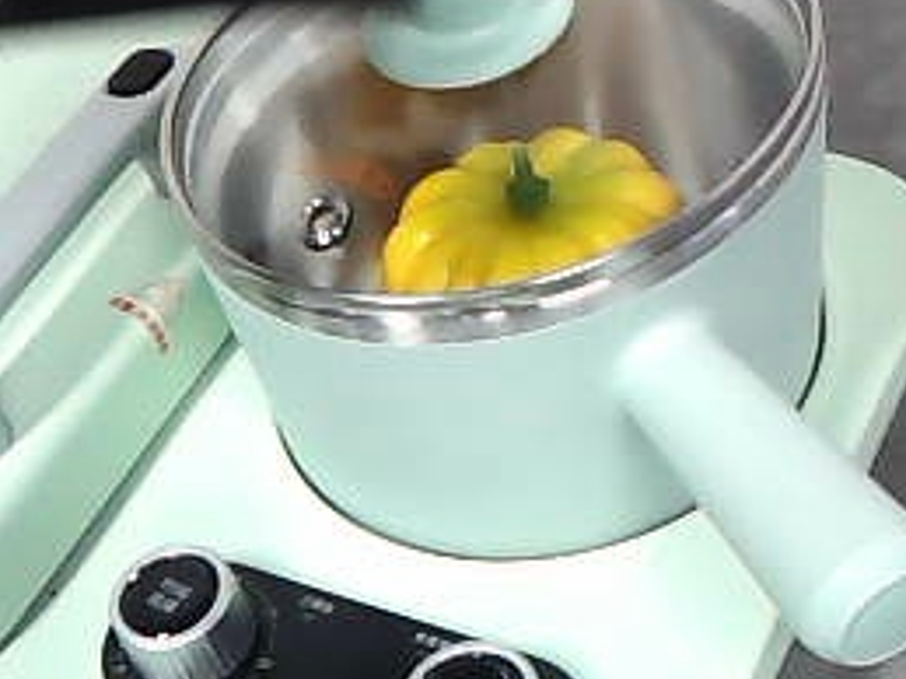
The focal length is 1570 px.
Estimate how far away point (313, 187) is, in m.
0.398
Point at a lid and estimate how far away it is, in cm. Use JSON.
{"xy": [687, 57], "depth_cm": 39.0}
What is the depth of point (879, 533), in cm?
29.8
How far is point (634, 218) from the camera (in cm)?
38.7
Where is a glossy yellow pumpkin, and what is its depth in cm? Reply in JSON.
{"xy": [522, 208], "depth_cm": 39.4}
